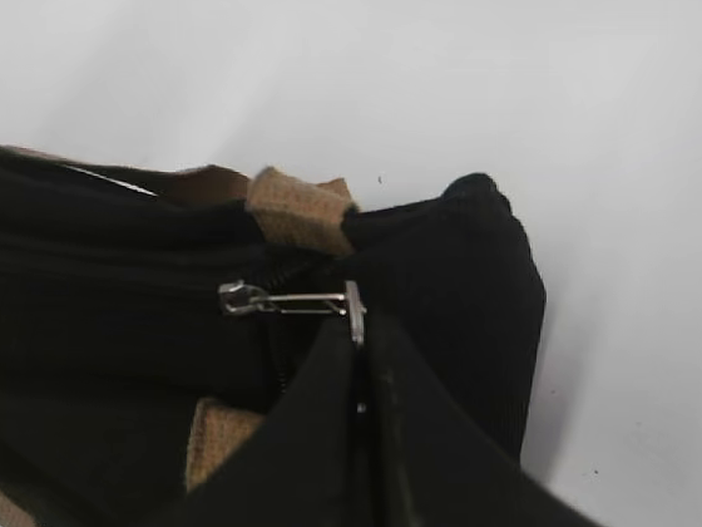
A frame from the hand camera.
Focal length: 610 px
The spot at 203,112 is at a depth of 41.1cm.
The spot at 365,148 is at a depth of 36.1cm.
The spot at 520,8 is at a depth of 35.5cm.
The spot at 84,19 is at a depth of 47.8cm.
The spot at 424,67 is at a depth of 36.6cm.
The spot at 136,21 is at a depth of 46.0cm.
